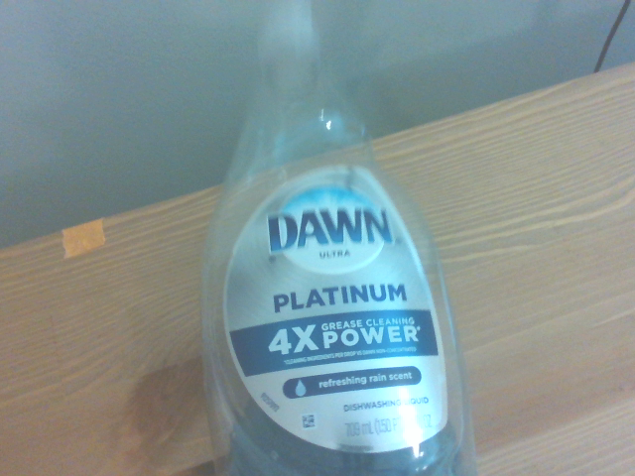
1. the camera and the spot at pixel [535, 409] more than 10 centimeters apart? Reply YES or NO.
YES
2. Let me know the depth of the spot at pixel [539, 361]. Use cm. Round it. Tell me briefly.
The distance from the camera to the spot at pixel [539, 361] is 28 centimeters.
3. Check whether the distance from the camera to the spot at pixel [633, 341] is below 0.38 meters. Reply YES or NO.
YES
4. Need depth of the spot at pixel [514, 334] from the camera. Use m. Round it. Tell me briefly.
The depth of the spot at pixel [514, 334] is 0.29 meters.
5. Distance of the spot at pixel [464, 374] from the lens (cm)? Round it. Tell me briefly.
The spot at pixel [464, 374] has a depth from the camera of 28 centimeters.
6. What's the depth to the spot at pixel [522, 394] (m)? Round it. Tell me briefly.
The distance from the camera to the spot at pixel [522, 394] is 0.27 meters.
